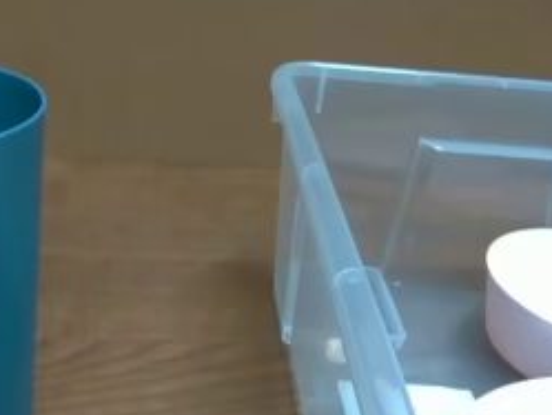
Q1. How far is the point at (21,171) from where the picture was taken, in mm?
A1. 221 millimeters

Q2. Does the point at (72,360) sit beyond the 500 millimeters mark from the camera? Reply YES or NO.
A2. NO

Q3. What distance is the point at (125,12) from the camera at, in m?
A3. 0.559 meters

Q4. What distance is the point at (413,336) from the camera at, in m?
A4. 0.425 meters

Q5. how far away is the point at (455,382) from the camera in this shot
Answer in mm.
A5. 393 millimeters

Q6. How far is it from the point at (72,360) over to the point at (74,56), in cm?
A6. 28.8 centimeters

